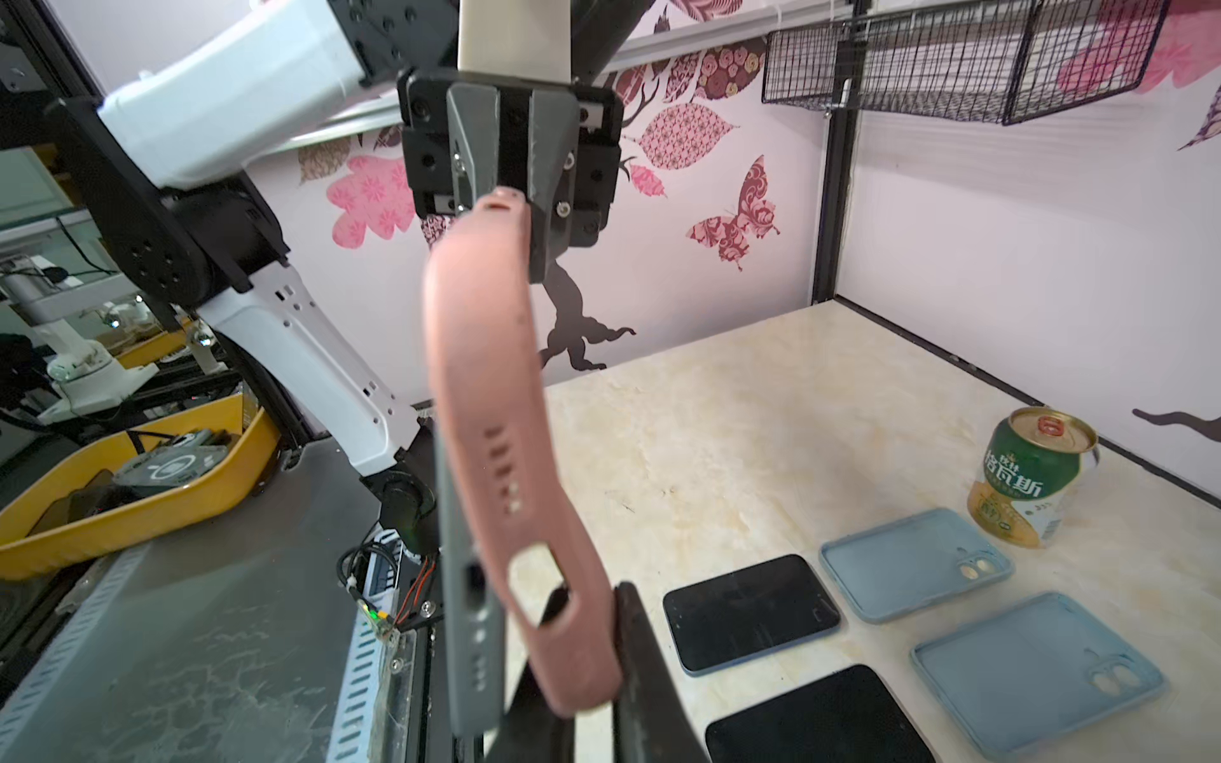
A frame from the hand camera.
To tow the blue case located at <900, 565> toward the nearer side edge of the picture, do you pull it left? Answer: no
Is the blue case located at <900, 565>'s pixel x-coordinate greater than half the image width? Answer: yes
